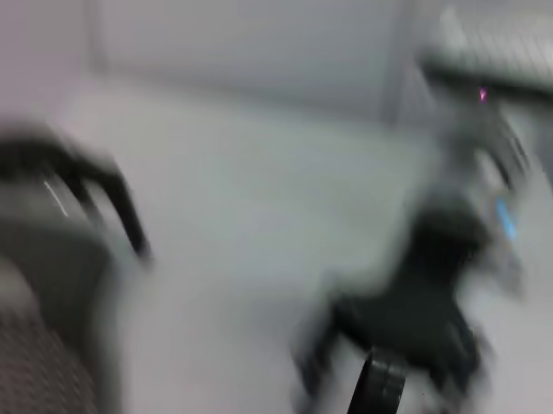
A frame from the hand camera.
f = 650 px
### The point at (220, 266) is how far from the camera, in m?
Maybe 0.630m.

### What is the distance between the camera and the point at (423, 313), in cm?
36.9cm from the camera.

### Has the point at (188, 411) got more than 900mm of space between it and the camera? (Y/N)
N

